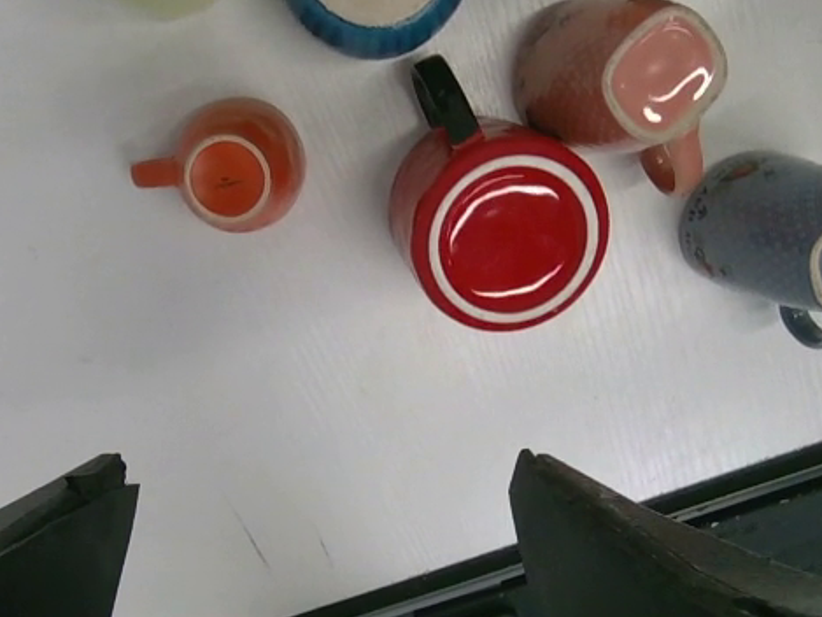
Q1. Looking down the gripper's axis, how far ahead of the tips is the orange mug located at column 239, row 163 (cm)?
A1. 18.2 centimetres along the approach axis.

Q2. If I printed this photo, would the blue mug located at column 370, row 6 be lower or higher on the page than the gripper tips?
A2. In the photo, the blue mug located at column 370, row 6 appears higher than the gripper tips.

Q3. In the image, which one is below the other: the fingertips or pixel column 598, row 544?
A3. Pixel column 598, row 544 appears below the fingertips in the image.

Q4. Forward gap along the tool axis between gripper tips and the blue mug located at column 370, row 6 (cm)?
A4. It's 20.0 centimetres.

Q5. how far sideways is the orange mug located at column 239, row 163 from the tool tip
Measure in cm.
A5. About 3.8 centimetres to the left.

